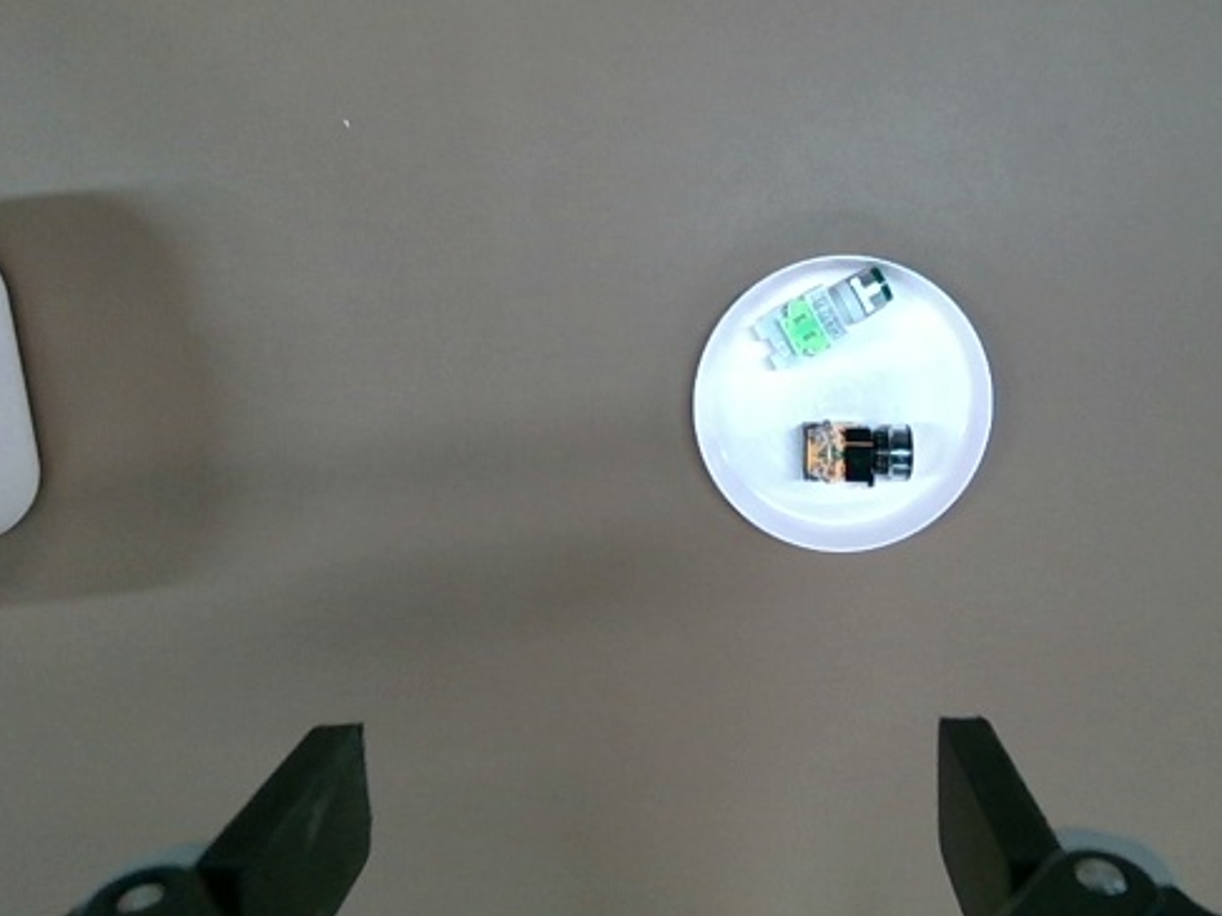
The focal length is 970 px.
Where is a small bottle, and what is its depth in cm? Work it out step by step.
Pixel: (841, 450)
Opposite edges: (803, 452), (910, 456)
Span in pixels = sqrt((910 - 803)^2 + (456 - 452)^2) = 107 px
Physical span: about 6.5 cm
Distance from the camera = focal length * physical span / span in pixels = 970 * 6.5 / 107 = 58.9 cm
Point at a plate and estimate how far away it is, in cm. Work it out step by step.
Pixel: (907, 367)
Opposite edges: (693, 404), (992, 404)
Span in pixels = 992 - 693 = 299 px
Physical span: about 18.4 cm
Distance from the camera = focal length * physical span / span in pixels = 970 * 18.4 / 299 = 59.7 cm
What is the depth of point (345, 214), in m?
0.602
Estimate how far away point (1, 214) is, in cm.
60.3
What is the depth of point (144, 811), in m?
0.645
